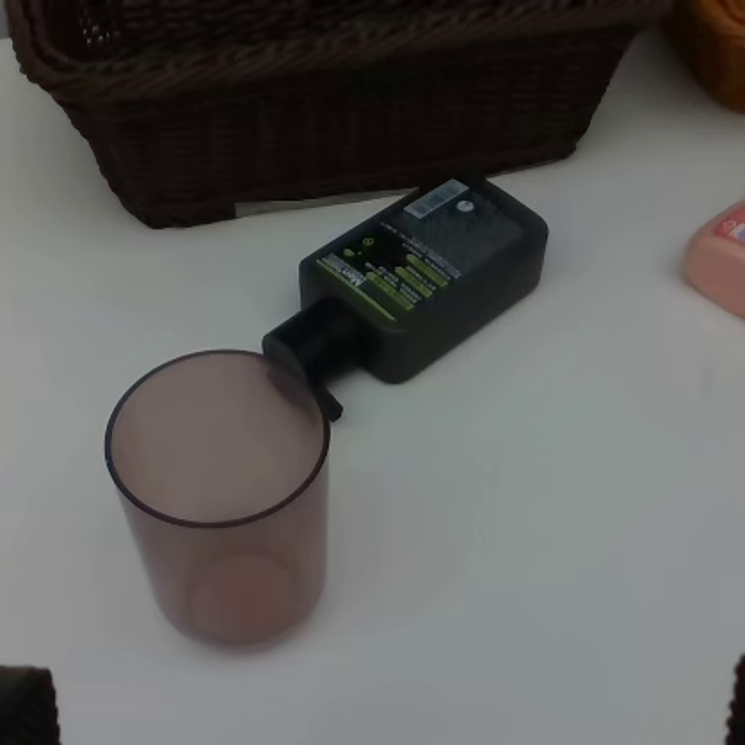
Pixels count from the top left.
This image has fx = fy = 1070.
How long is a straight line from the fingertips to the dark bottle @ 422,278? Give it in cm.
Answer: 34.7 cm in a straight line.
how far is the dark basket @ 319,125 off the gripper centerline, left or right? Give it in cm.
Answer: Probably 2.1 cm left.
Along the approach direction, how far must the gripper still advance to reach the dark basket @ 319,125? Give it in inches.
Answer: 16.1 in from the fingertips.
